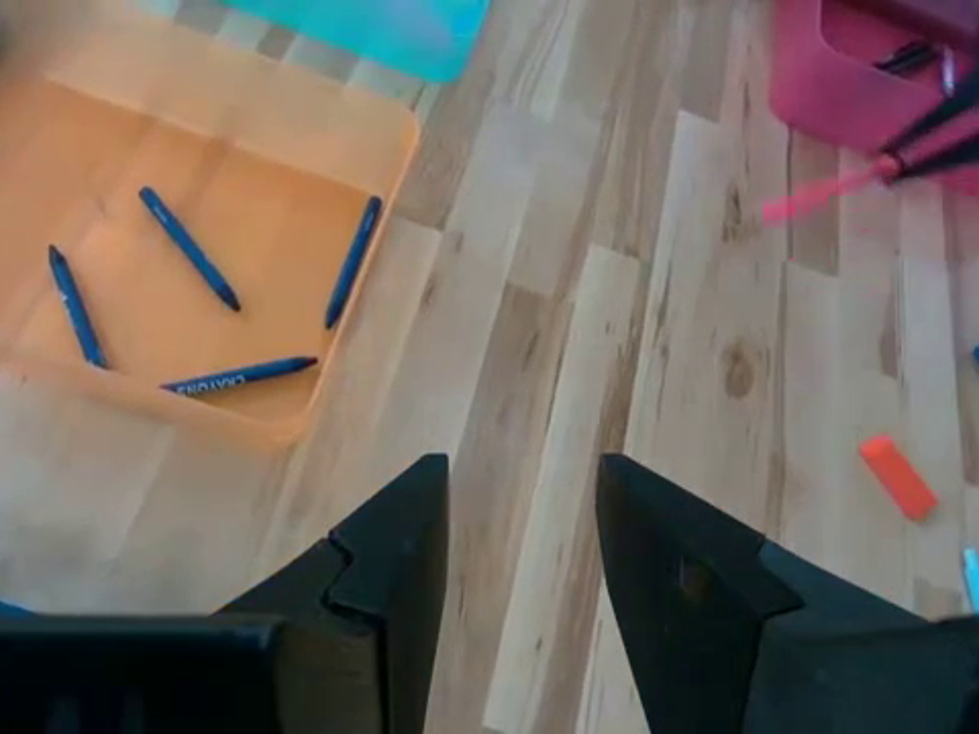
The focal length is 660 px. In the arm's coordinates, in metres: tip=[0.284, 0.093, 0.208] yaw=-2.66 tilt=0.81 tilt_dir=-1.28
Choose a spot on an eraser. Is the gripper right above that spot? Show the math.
Eraser: pixel (898, 476)
Where the gripper would land: (402, 614)
Gap right in the picture ≈ 0.295 m
Gap up in the picture ≈ 0.083 m
Picture right, in the arm's axes = (cos(yaw), sin(yaw)) = (cos(-2.66), sin(-2.66)) = (-0.886, -0.463)
Picture up, in the arm's axes = (-sin(yaw), cos(yaw)) = (0.463, -0.886)
Move = gap right × picture right + gap up × picture up = 0.295 × (-0.886, -0.463) + 0.083 × (0.463, -0.886) = (-0.223, -0.210) m
Goal = tip + move = (0.284, 0.093) + (-0.223, -0.210) = (0.061, -0.117) m
Length of the move = √((-0.223)² + (-0.210)²) = 0.306 m
Lined up (within 0.02 m)? 0.306 ≥ 0.02, so no
